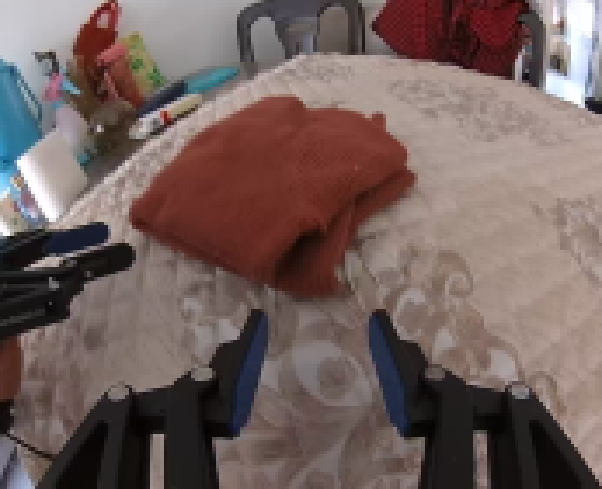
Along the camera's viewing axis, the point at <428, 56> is 22.1 in out.
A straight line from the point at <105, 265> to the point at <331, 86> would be 14.3 in long.
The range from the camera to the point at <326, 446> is 4.0 in.
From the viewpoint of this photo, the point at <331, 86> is 14.7 in away.
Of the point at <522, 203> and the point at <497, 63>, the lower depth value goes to the point at <522, 203>.
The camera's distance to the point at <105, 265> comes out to 6.2 in.
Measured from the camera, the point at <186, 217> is 6.3 in away.
